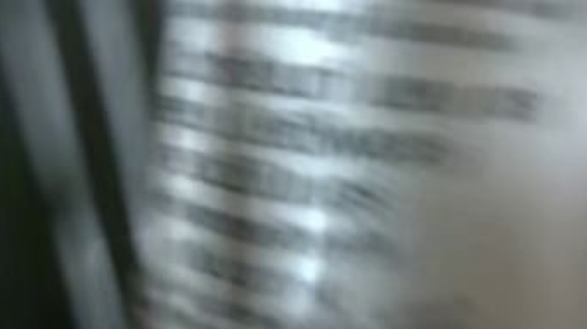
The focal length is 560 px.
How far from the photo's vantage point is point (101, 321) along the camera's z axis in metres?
0.101

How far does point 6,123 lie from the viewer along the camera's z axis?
90mm

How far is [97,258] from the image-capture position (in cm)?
9.9

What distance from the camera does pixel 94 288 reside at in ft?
0.327

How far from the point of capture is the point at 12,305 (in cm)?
9.3

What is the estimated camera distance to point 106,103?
0.301 feet

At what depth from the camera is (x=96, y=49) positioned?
0.292 feet

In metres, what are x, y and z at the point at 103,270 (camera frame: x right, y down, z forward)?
(-0.033, 0.019, 0.100)

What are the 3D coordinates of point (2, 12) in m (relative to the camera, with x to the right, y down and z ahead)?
(-0.043, -0.022, 0.087)

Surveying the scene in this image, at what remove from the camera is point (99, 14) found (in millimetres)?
88

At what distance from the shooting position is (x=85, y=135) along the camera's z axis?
9.3cm

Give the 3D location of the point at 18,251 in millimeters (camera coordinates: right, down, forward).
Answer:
(-45, 14, 93)
